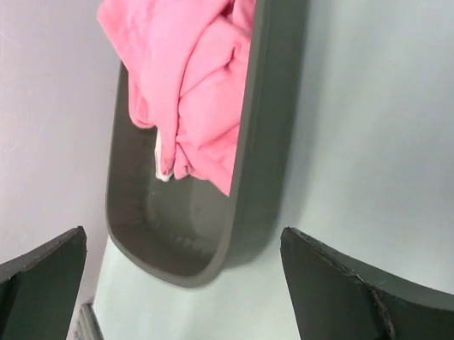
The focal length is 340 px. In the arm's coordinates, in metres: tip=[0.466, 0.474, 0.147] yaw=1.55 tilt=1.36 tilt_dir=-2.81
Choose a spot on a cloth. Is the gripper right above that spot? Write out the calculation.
Cloth: at (181, 39)
Spot straight below the gripper: (353, 248)
Error right in the picture ≈ -0.102 m
Error up in the picture ≈ 0.205 m
Picture right, in the arm's axes = (cos(yaw), sin(yaw)) = (cos(1.55), sin(1.55)) = (0.021, 1.000)
Picture up, in the arm's axes = (-sin(yaw), cos(yaw)) = (-1.000, 0.021)
Move = error right × picture right + error up × picture up = -0.102 × (0.021, 1.000) + 0.205 × (-1.000, 0.021) = (-0.207, -0.098) m
Target = tip + move = (0.466, 0.474) + (-0.207, -0.098) = (0.259, 0.376) m
Distance to move = √((-0.207)² + (-0.098)²) = 0.229 m
Lined up (within 0.02 m)? 0.229 ≥ 0.02, so no
